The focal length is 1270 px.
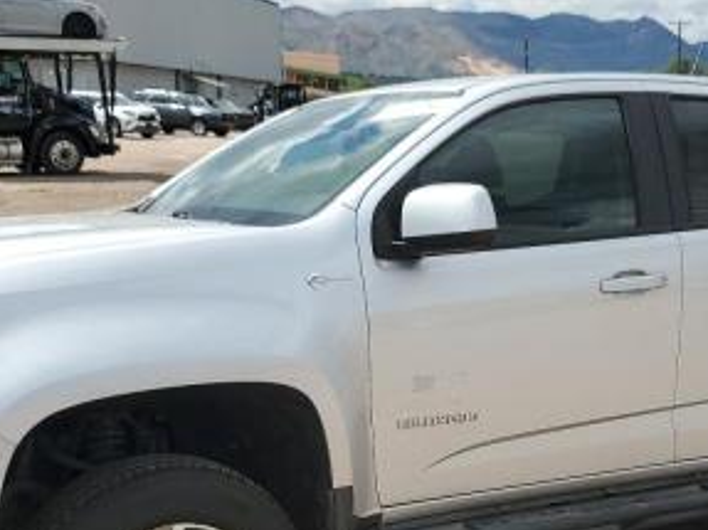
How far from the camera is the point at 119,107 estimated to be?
46548 millimetres

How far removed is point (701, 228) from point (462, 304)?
1043 mm

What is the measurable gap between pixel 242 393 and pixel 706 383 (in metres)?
1.66

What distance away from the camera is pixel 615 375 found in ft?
13.1

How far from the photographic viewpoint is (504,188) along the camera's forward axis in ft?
13.1

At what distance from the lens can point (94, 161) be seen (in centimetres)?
3142

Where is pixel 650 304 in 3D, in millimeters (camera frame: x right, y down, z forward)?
(955, 126, 4058)

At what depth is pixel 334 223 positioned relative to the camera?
12.0 ft

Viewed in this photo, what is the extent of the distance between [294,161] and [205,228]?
0.59 meters

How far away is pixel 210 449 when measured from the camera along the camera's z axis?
12.7 ft

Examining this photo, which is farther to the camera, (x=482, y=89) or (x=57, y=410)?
(x=482, y=89)

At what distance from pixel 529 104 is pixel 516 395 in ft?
3.11

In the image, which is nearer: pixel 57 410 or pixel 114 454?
pixel 57 410

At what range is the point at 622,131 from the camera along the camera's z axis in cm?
427

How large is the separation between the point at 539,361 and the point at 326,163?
0.92 m

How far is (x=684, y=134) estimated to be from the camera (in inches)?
173

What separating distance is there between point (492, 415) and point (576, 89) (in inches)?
46.1

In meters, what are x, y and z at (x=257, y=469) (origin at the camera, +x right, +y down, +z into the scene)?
(-0.29, 0.62, 3.85)

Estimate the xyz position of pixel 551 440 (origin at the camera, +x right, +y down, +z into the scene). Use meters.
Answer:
(0.62, 0.55, 3.92)

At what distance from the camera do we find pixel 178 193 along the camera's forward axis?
469 cm

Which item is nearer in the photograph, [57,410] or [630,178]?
[57,410]
